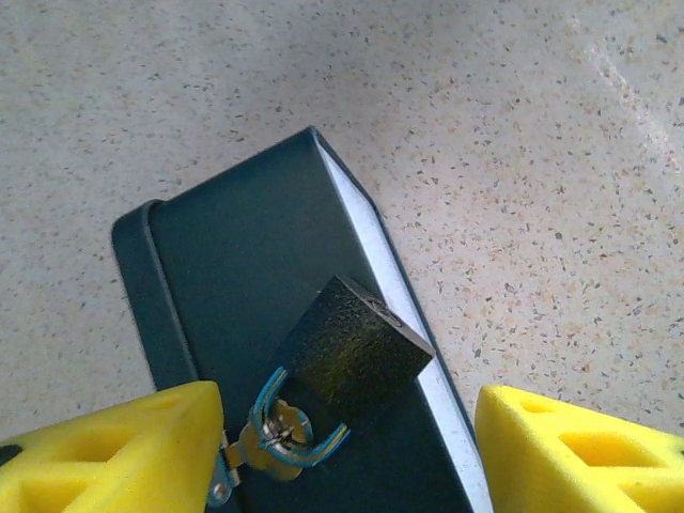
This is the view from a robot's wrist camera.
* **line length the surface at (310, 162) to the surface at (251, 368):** 62 mm
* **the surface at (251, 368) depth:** 120 mm
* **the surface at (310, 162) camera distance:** 122 mm
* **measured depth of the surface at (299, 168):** 123 mm
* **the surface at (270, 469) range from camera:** 113 mm
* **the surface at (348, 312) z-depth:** 102 mm
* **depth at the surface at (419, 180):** 238 mm
